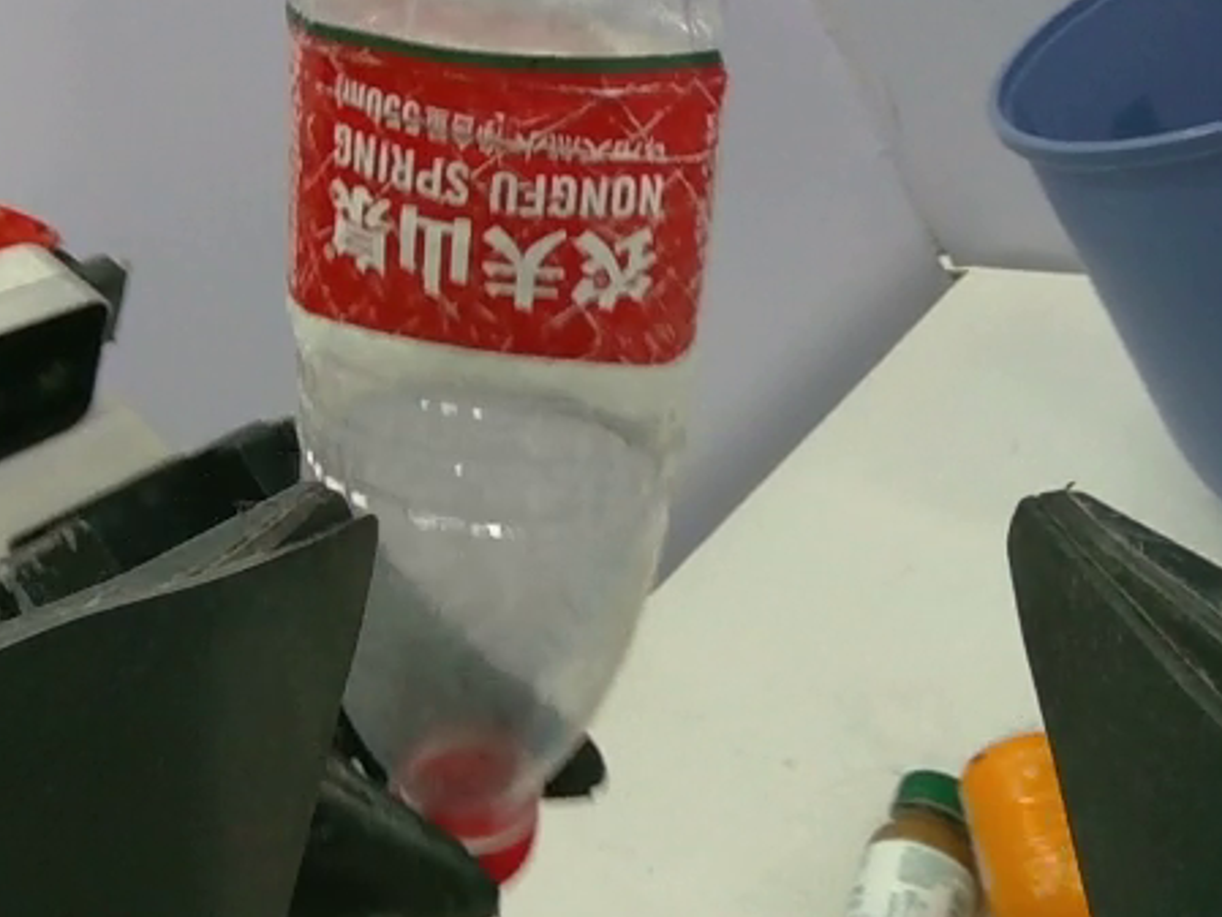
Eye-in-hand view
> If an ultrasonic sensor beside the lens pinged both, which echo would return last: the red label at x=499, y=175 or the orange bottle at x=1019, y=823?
the orange bottle
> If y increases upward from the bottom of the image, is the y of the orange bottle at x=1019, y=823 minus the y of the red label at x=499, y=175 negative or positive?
negative
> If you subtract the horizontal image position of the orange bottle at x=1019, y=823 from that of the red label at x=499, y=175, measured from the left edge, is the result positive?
no
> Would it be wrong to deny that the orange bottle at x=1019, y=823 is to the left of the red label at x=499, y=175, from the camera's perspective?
no
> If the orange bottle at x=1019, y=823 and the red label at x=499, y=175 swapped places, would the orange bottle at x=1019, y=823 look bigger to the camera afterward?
yes
